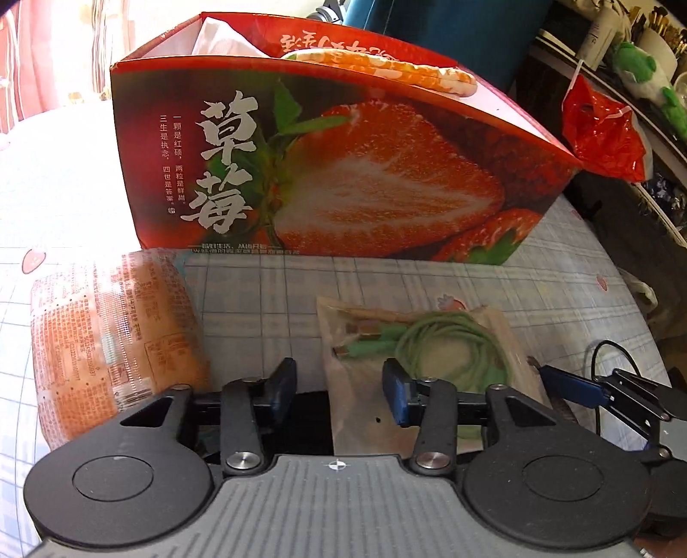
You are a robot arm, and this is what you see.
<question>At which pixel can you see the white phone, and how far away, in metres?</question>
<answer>not visible</answer>
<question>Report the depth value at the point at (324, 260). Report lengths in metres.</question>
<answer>0.223 metres</answer>
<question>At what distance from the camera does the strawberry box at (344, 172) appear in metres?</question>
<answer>0.166 metres</answer>
